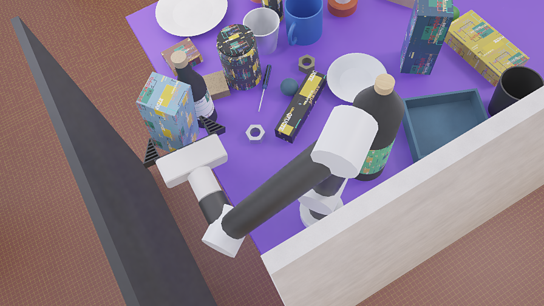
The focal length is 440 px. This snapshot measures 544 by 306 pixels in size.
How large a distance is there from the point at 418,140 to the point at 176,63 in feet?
1.772

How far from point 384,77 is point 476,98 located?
39.4 cm

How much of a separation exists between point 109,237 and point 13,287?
1.269 m

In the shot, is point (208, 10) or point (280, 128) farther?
point (208, 10)

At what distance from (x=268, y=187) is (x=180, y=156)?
0.230 m

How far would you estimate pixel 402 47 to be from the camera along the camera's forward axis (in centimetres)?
105.4

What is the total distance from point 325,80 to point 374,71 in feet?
0.410

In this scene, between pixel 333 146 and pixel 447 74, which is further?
pixel 447 74

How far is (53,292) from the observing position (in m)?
1.747

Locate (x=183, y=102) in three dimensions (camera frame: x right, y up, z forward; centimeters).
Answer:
(-15.8, 9.0, 79.4)

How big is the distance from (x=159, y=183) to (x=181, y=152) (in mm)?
1123

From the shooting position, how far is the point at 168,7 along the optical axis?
119.9 cm

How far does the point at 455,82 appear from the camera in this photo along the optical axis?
40.87 inches

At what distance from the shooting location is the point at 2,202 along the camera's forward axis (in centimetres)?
193.2

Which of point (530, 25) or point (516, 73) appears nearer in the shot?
point (516, 73)

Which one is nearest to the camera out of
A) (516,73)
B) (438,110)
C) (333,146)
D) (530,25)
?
(333,146)

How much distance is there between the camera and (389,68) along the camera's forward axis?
3.507 ft

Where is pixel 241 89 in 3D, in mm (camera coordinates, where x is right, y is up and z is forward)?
(-72, 152, 1066)

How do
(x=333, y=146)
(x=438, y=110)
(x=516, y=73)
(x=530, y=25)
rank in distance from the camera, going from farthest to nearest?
(x=530, y=25) → (x=438, y=110) → (x=516, y=73) → (x=333, y=146)

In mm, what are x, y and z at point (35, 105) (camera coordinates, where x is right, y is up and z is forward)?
(-1140, 230, 2139)

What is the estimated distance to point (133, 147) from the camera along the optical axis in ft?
6.545

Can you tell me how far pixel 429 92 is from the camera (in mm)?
1032

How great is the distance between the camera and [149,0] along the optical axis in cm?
237.1
